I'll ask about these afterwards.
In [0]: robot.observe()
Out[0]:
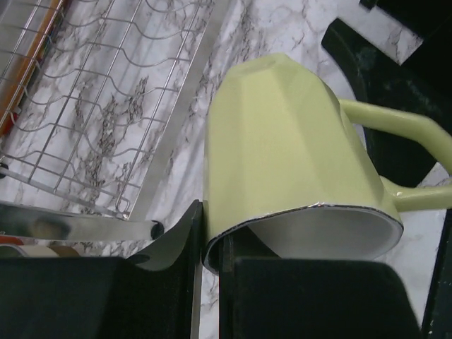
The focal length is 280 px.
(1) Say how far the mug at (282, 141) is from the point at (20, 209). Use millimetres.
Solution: 169
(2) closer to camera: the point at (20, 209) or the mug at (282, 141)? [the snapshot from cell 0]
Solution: mug at (282, 141)
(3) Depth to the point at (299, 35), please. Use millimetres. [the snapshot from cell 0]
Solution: 342
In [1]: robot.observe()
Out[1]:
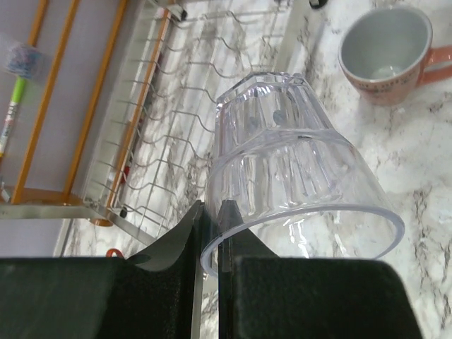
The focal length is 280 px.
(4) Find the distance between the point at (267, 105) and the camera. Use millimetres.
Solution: 141
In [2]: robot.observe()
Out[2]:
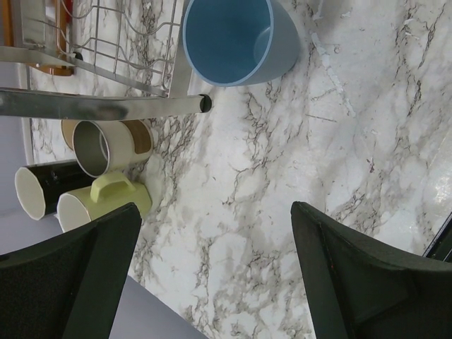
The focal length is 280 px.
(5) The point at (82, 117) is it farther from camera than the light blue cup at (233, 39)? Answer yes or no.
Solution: no
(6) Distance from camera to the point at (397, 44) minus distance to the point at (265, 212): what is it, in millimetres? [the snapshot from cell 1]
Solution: 144
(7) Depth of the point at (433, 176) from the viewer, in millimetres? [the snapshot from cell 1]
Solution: 267
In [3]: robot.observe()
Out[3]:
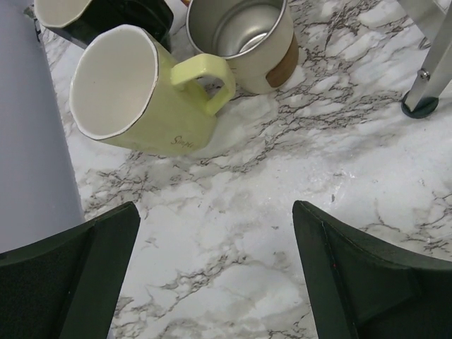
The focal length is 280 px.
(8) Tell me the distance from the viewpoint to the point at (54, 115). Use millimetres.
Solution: 417
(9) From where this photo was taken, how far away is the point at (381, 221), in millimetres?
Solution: 214
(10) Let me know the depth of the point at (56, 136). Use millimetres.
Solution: 399
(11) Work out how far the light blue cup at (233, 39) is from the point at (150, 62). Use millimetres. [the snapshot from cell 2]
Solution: 162
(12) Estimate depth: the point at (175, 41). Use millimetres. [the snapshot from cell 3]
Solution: 315
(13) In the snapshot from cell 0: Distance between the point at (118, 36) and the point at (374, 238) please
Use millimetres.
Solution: 429
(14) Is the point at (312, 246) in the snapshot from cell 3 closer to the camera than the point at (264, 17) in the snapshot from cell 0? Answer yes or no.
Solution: yes
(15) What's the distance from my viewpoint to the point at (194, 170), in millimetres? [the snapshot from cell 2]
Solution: 384
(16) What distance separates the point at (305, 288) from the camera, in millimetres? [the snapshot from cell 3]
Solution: 230
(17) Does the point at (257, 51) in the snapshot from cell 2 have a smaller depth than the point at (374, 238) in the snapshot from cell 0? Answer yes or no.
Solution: no
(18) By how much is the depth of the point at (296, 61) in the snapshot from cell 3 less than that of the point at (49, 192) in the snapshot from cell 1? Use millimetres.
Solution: 331
